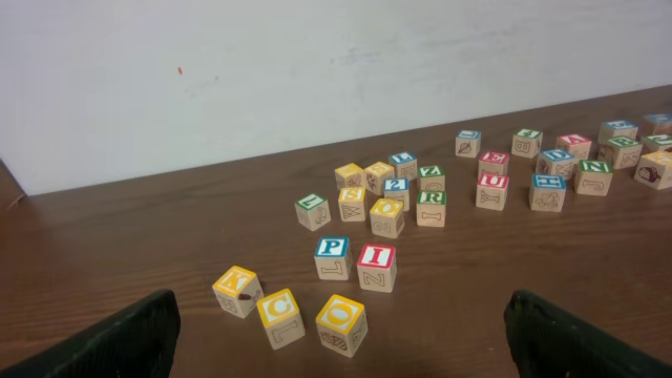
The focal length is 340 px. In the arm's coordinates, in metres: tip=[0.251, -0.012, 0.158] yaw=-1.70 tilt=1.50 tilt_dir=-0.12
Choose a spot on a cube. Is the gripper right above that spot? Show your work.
Cube: pixel (341, 316)
Spot straight below the gripper: below the image
Offset right in the image ≈ -0.015 m
Offset up in the image ≈ 0.112 m
Image right, in the arm's axes = (cos(yaw), sin(yaw)) = (cos(-1.70), sin(-1.70)) = (-0.129, -0.992)
Image up, in the arm's axes = (-sin(yaw), cos(yaw)) = (0.992, -0.129)
Move = offset right × image right + offset up × image up = -0.015 × (-0.129, -0.992) + 0.112 × (0.992, -0.129) = (0.113, 0.000) m
Target = tip + move = (0.251, -0.012) + (0.113, 0.000) = (0.364, -0.012) m
Length of the move = √(0.113² + 0.000²) = 0.113 m
Lined up (within 0.02 m)? 0.113 ≥ 0.02, so no
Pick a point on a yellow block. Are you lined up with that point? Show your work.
Yellow block: pixel (276, 306)
Spot straight below the gripper: below the image
Offset right in the image ≈ -0.068 m
Offset up in the image ≈ 0.127 m
Image right, in the arm's axes = (cos(yaw), sin(yaw)) = (cos(-1.70), sin(-1.70)) = (-0.129, -0.992)
Image up, in the arm's axes = (-sin(yaw), cos(yaw)) = (0.992, -0.129)
Move = offset right × image right + offset up × image up = -0.068 × (-0.129, -0.992) + 0.127 × (0.992, -0.129) = (0.135, 0.051) m
Target = tip + move = (0.251, -0.012) + (0.135, 0.051) = (0.386, 0.039) m
Length of the move = √(0.135² + 0.051²) = 0.144 m
Lined up (within 0.02 m)? 0.144 ≥ 0.02, so no
